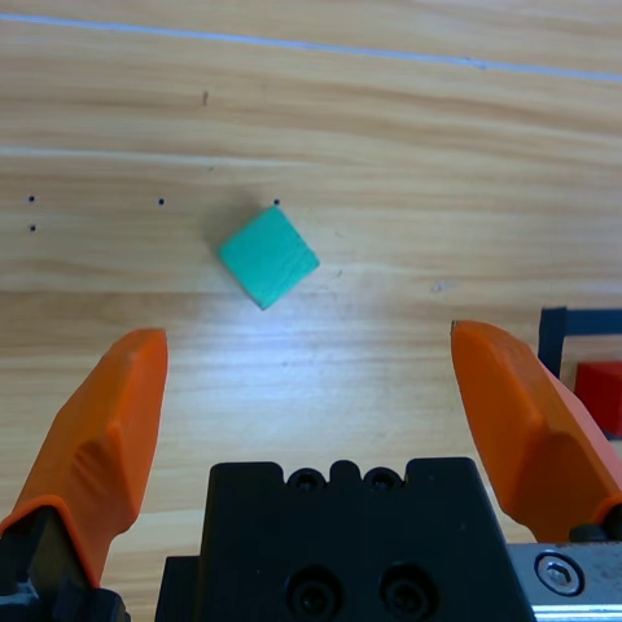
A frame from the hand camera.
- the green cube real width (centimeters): 4.1
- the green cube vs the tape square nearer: green cube
